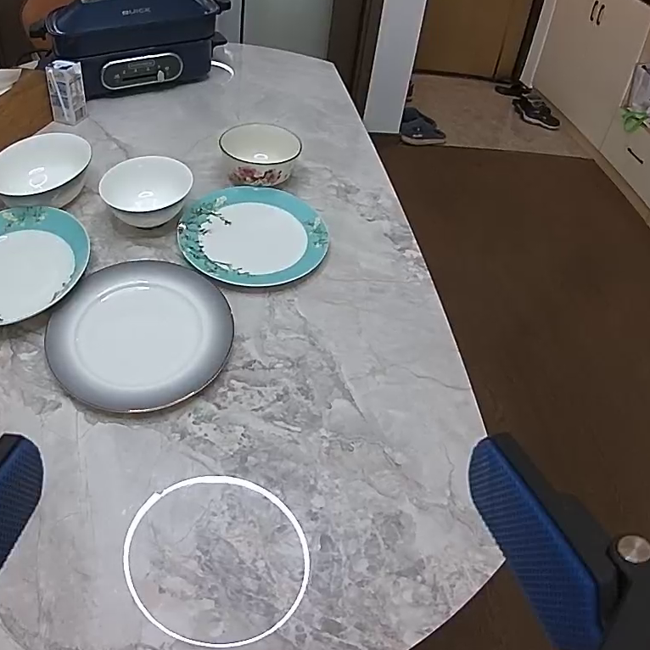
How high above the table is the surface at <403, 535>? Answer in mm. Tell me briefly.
It's 0 mm up.
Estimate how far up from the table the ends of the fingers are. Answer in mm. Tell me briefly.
The drop is 327 mm.
